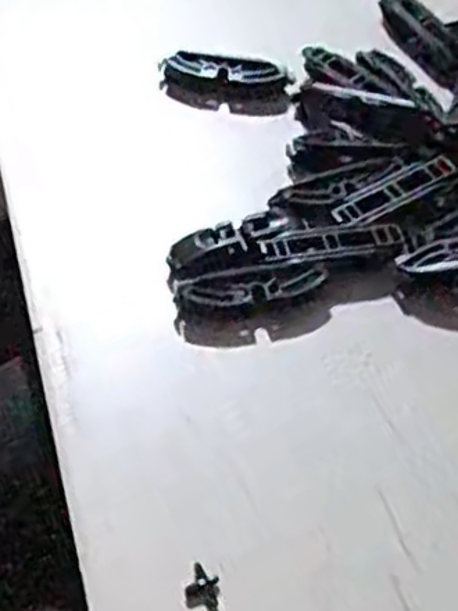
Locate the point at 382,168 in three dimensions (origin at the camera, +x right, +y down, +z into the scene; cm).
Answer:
(8.5, -7.6, 48.9)

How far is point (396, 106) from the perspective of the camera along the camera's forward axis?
0.510m

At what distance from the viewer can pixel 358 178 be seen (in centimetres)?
48.5

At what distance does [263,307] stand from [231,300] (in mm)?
17

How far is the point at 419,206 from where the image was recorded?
47.4 cm

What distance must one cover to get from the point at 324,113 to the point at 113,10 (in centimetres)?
18.6

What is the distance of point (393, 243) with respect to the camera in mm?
460

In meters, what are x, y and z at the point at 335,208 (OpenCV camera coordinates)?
(0.057, -0.052, 0.471)

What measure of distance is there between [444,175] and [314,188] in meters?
0.071

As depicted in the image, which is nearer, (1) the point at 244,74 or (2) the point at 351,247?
(2) the point at 351,247

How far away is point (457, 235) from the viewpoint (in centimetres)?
45.8

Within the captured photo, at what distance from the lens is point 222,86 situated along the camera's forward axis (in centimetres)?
53.8

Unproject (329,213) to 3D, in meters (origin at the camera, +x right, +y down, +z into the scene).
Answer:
(0.053, -0.049, 0.468)

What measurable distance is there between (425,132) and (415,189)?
0.040 m

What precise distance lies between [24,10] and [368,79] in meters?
0.255

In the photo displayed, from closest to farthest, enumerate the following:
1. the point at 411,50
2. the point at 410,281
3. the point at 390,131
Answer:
the point at 410,281 < the point at 390,131 < the point at 411,50

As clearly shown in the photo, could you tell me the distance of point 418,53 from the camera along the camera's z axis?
56.8 cm

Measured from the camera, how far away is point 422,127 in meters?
0.500

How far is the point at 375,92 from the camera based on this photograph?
52.2 centimetres

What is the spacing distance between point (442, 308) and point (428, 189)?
0.070m

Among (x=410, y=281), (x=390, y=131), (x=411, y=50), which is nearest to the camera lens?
(x=410, y=281)

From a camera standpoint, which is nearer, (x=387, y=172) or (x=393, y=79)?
(x=387, y=172)
